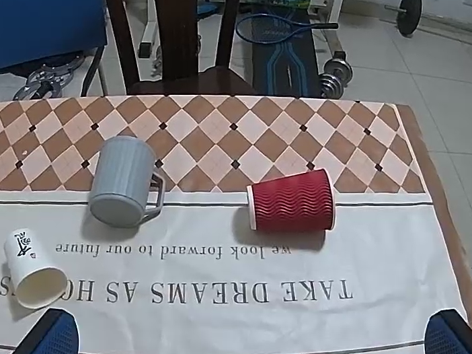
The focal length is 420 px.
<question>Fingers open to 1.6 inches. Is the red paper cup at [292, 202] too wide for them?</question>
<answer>yep</answer>
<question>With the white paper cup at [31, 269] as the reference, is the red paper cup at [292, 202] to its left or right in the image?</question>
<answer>right</answer>
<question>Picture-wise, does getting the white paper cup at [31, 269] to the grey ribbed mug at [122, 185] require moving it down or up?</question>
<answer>up</answer>
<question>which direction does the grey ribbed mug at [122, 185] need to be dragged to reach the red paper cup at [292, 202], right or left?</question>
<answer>right</answer>
